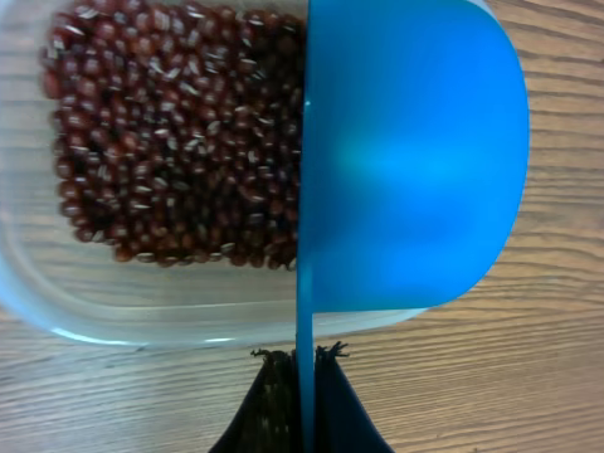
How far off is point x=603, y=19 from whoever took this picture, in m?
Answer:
Maybe 0.207 metres.
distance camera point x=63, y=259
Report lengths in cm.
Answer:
It's roughly 18.2 centimetres from the lens.
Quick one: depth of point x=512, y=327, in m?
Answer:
Its depth is about 0.269 metres.
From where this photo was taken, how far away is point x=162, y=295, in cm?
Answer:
I'd say 19.9 centimetres.
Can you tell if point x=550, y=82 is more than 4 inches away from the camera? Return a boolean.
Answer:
true
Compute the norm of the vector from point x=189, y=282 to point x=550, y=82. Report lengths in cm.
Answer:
Just about 21.4 centimetres.
